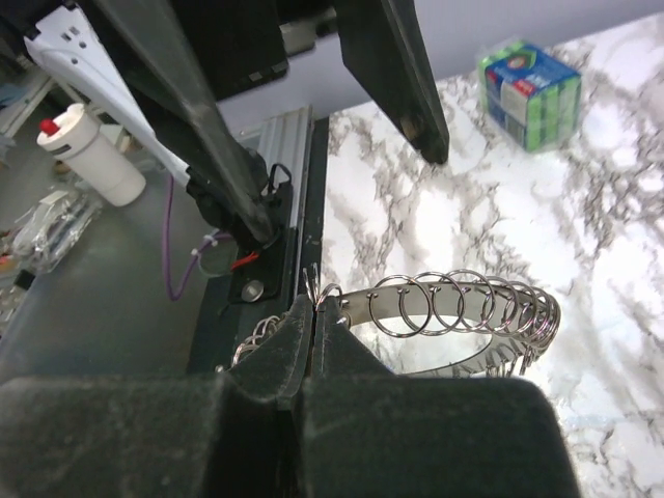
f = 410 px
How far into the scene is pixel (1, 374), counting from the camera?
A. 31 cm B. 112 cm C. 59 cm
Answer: C
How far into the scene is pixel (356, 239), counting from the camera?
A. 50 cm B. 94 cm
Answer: A
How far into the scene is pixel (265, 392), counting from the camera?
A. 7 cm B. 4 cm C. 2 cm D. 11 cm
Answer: A
